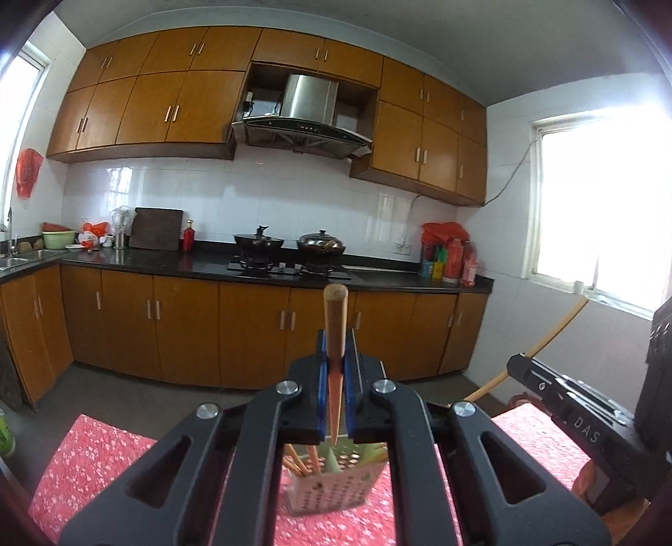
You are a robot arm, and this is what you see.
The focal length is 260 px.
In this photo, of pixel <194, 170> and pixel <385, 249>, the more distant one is pixel <385, 249>.
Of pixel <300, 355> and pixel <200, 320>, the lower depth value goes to pixel <200, 320>.
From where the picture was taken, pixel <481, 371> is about 1.8m away.
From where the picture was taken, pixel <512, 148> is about 1.5m away.
